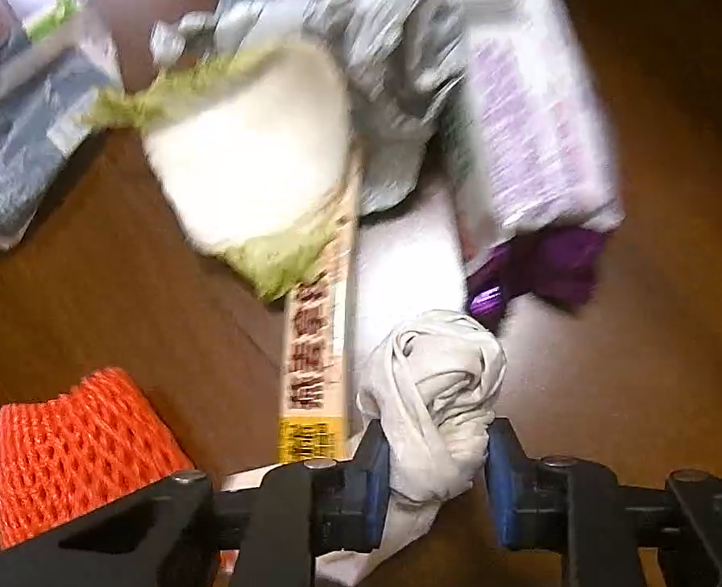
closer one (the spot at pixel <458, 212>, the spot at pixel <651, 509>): The spot at pixel <651, 509>
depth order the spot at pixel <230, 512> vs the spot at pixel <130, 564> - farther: The spot at pixel <230, 512>
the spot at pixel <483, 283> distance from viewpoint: 207 millimeters
